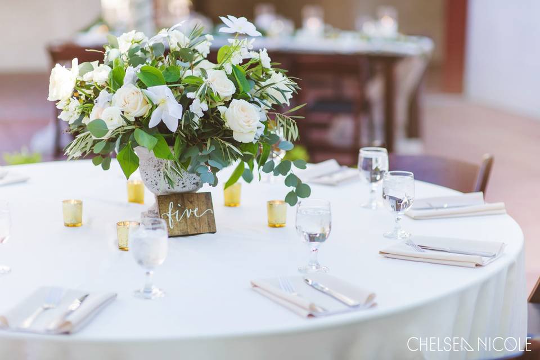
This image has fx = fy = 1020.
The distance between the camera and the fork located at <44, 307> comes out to 1.94 metres.
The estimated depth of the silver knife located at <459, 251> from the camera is 2.27 metres.
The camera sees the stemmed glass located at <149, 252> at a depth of 1.94 metres.
